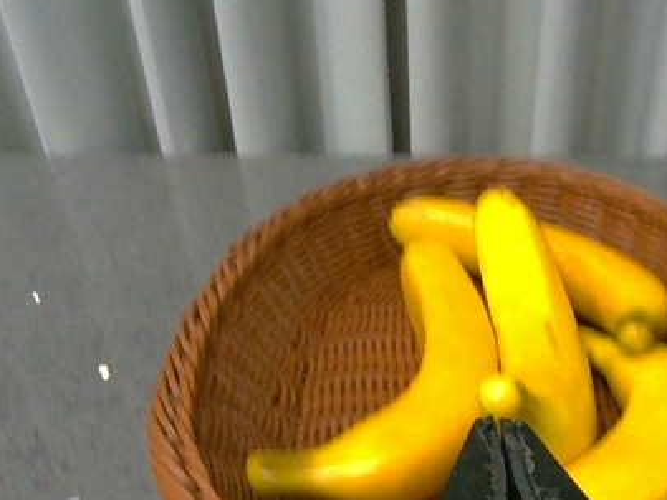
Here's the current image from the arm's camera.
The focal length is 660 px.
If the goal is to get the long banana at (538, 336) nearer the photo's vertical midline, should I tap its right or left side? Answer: right
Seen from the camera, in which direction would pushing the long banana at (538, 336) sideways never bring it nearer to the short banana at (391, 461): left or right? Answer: right
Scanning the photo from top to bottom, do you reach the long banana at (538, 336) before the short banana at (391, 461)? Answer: yes
